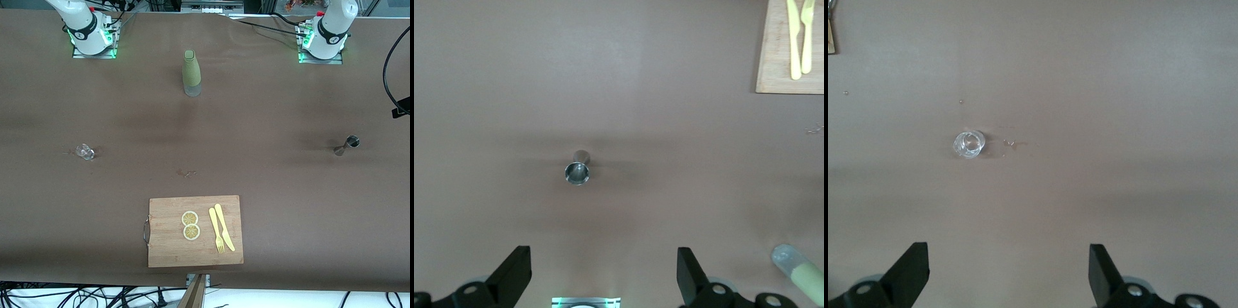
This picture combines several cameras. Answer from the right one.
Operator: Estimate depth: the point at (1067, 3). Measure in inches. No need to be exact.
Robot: 20 inches
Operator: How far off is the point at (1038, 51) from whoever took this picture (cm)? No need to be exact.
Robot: 52 centimetres
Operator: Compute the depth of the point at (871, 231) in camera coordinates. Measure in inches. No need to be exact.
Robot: 23 inches
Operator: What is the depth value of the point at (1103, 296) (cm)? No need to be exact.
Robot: 12 centimetres
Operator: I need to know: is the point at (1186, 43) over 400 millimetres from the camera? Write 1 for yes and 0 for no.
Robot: 1
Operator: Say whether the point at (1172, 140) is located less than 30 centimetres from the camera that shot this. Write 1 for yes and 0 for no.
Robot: 0
